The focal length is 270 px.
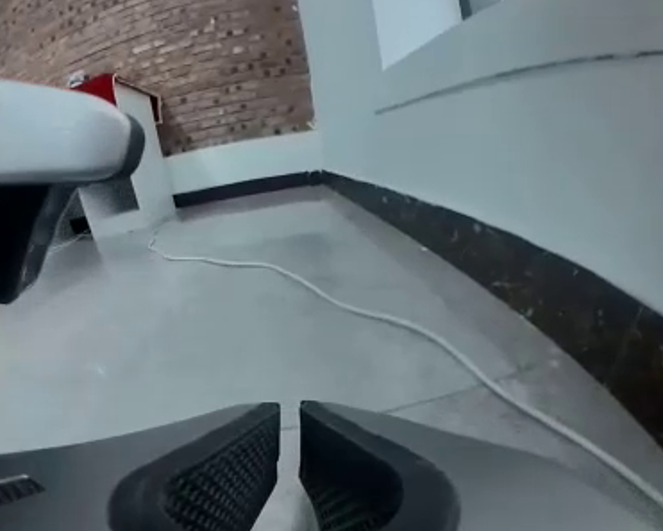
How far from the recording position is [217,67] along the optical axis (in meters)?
1.300

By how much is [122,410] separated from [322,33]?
4.427ft

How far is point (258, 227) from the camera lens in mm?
814

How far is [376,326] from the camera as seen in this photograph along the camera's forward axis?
330 millimetres

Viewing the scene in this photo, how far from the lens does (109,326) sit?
35.3 cm

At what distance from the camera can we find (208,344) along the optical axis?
0.312 meters

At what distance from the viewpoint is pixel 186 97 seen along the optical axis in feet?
4.346

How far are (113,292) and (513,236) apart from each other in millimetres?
723

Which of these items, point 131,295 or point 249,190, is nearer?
point 131,295

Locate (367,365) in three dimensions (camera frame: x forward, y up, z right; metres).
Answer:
(0.270, -0.102, 0.038)

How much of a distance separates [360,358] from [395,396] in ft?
0.196

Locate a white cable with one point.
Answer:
[401,322]

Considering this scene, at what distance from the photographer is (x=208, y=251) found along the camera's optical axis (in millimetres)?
657

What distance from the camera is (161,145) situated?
4.564ft

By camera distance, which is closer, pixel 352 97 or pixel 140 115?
pixel 352 97

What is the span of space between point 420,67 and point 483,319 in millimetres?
423

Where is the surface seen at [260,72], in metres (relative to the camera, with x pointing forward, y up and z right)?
(1.369, 1.147, -0.389)

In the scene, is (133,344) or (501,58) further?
(133,344)
